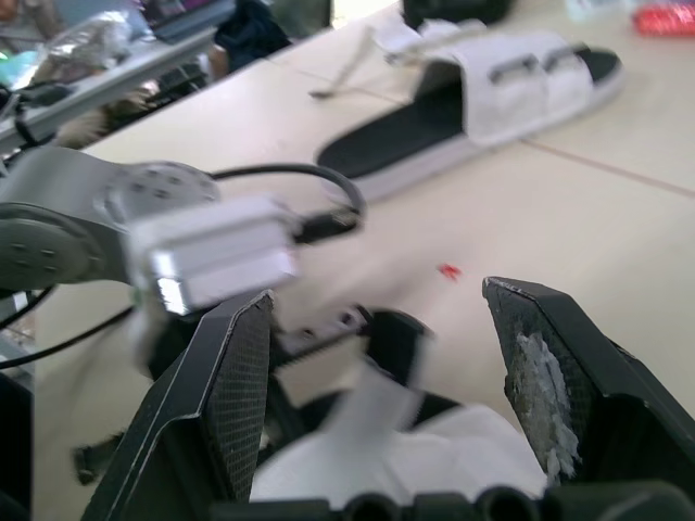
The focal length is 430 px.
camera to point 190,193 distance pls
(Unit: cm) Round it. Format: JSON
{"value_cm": 20}
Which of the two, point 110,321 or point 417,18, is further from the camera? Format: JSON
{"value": "point 417,18"}
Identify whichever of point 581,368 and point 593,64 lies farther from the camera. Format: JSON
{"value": "point 593,64"}
